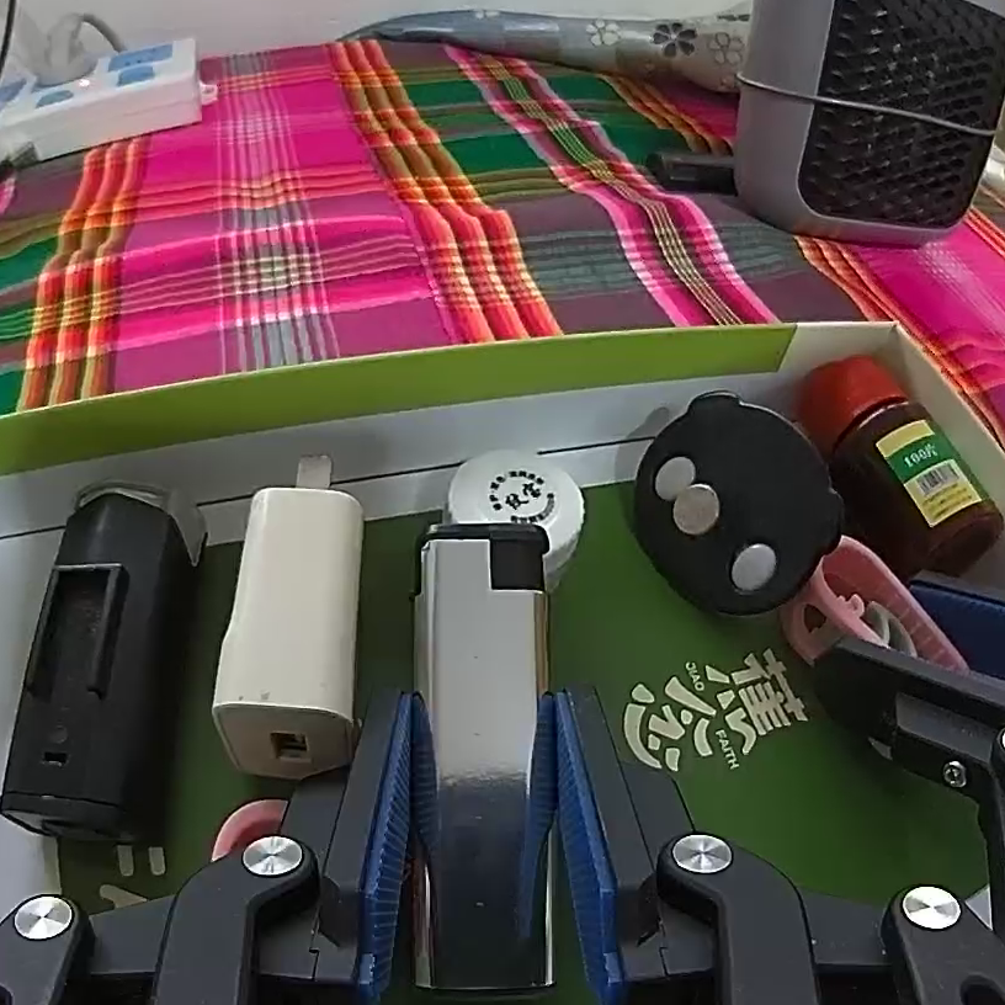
Prompt: Which of the black charger or the white cap at pixel column 514, row 494 would come nearer the other if slid leftward in the camera's view?
Response: the white cap

Prompt: If I put my fingers on the left side of the silver lighter, from the camera's view, are they between the silver lighter and the red-capped brown bottle at pixel column 908, row 464?
Response: no

Prompt: Suppose the black charger is pushed on its right side, camera view. Does it slide toward the red-capped brown bottle at pixel column 908, row 464?
Response: no

Prompt: If the photo is revealed on screen with an upward wipe, which of the grey heater or the black charger shows up first?
Response: the black charger

Prompt: To move the black disc closer to the middle of the picture, which way would it have to go, right or left?
Response: left

Prompt: Going straight to the white plug adapter from the white cap at pixel column 514, row 494, does the wrist move toward the image's left or right side?
Response: left

